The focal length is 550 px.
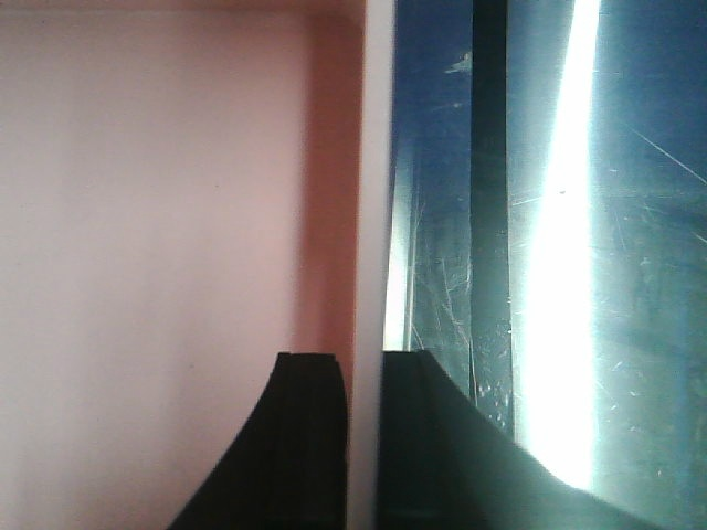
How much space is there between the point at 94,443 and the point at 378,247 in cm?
12.1

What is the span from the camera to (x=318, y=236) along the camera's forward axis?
7.09 inches

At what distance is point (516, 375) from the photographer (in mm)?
215

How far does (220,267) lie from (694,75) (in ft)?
0.72

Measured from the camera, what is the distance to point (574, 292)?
22.1 centimetres

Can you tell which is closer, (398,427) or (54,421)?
(398,427)

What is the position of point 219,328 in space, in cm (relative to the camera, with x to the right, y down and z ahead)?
(-4.2, 2.6, 17.7)

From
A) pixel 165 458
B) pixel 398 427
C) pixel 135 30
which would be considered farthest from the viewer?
pixel 135 30

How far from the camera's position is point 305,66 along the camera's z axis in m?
0.19

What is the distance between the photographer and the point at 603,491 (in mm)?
202

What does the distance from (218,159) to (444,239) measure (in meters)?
0.10

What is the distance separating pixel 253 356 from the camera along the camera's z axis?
0.18 meters

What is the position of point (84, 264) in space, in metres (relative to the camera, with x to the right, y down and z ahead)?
(-0.087, 0.006, 0.180)

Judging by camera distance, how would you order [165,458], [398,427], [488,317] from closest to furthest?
1. [398,427]
2. [165,458]
3. [488,317]

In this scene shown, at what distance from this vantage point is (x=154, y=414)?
6.84 inches

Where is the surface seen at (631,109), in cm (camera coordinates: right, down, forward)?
(12.3, -6.0, 24.1)

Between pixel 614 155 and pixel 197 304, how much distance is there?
18.3 cm

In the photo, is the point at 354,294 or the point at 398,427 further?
the point at 354,294

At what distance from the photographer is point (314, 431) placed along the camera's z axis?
0.271 feet

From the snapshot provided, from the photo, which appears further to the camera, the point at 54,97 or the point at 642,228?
the point at 642,228

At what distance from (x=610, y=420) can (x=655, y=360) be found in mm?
29

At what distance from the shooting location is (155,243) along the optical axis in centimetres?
18.0

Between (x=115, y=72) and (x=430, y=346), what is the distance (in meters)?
0.15
